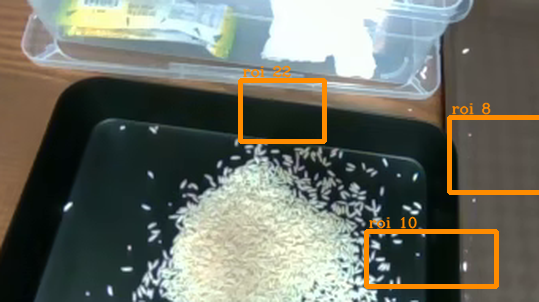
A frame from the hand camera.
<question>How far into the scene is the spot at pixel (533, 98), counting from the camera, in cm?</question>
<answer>41 centimetres</answer>
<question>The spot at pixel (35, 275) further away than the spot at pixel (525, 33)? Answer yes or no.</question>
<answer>no</answer>
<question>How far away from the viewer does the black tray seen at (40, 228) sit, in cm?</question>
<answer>34 centimetres</answer>
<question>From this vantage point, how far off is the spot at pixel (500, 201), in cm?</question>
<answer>37 centimetres</answer>
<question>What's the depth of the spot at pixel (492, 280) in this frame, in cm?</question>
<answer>34 centimetres</answer>
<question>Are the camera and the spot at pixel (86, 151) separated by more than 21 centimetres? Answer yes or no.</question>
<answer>yes</answer>
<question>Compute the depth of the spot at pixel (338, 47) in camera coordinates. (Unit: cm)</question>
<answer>38 centimetres</answer>
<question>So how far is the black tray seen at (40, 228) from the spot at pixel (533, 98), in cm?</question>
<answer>38 centimetres</answer>
